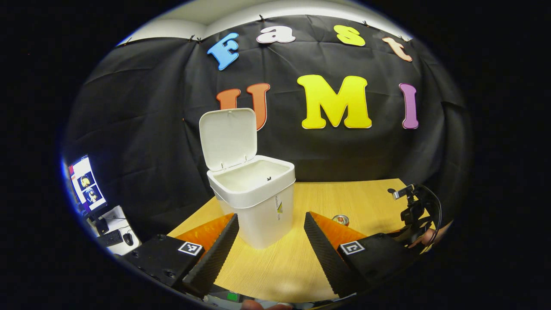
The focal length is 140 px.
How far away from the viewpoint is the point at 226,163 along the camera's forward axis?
1.285 ft

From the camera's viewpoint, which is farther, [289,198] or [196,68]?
[196,68]

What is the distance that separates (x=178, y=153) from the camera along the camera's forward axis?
2.341ft

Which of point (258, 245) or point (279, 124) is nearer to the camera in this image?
point (258, 245)

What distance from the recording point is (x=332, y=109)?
55.1 cm

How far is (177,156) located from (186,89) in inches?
19.66

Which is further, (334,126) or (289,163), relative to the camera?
(334,126)

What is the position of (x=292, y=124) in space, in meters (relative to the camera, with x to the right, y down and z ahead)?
(0.089, -0.184, 0.624)

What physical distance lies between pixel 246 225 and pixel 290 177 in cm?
17.2

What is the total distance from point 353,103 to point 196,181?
3.478 feet

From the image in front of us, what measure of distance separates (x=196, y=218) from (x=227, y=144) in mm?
409

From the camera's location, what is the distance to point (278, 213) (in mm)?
330

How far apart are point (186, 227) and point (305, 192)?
57.8 cm

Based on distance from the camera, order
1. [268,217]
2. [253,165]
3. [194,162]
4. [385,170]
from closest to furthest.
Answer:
[268,217] < [253,165] < [385,170] < [194,162]

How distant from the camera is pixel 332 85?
512mm

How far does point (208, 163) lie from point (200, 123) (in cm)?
12.3

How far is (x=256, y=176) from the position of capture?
1.531 ft

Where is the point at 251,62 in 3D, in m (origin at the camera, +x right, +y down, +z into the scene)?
(-0.122, -0.595, 0.569)

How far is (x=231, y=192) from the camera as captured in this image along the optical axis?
9.76 inches

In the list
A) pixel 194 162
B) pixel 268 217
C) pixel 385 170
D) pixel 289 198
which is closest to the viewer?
pixel 268 217

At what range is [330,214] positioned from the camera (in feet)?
1.56

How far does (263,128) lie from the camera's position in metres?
0.67

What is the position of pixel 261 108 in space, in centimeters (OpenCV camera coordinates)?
(-5.9, -27.9, 63.7)
